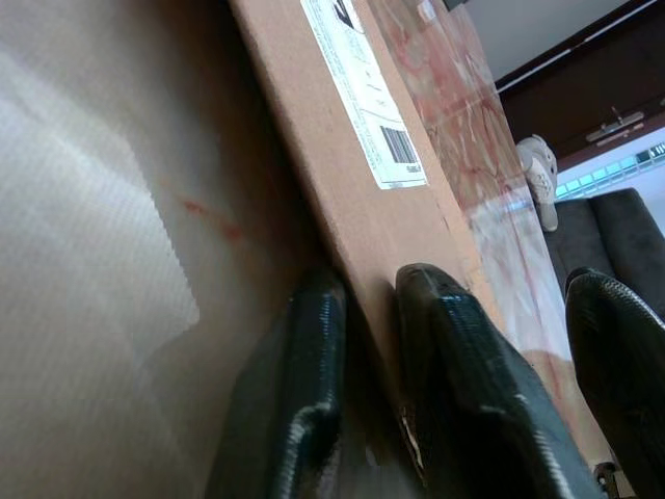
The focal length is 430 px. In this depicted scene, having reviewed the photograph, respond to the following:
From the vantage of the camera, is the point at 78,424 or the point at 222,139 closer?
the point at 78,424

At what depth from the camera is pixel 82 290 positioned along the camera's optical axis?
0.065 meters

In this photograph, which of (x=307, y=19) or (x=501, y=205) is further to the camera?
(x=501, y=205)

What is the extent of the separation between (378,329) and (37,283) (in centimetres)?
6.0

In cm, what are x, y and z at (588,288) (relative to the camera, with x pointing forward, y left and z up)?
(11.2, -6.7, -1.1)

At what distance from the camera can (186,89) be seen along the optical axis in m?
0.096

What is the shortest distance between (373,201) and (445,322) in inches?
2.38

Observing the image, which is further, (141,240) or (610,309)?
(610,309)

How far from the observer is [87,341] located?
0.206ft

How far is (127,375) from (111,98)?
2.06 inches

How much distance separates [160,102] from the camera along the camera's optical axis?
0.294ft

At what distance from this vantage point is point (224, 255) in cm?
8.8

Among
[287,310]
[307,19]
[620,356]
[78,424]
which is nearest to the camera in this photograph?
[78,424]

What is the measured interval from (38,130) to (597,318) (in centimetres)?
12.9

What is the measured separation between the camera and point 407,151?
174mm

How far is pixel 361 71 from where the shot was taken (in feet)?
0.534

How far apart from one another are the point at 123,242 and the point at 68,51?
38mm

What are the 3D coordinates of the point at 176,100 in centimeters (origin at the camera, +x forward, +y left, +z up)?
(9.3, 3.5, 3.3)

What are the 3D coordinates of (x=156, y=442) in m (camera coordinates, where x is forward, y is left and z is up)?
(0.065, 0.028, -0.030)

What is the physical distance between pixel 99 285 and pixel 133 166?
25 mm

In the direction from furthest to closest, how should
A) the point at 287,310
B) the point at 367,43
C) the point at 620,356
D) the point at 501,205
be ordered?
the point at 501,205
the point at 367,43
the point at 620,356
the point at 287,310

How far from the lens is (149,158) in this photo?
0.272ft

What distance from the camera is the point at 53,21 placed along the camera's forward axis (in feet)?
0.253
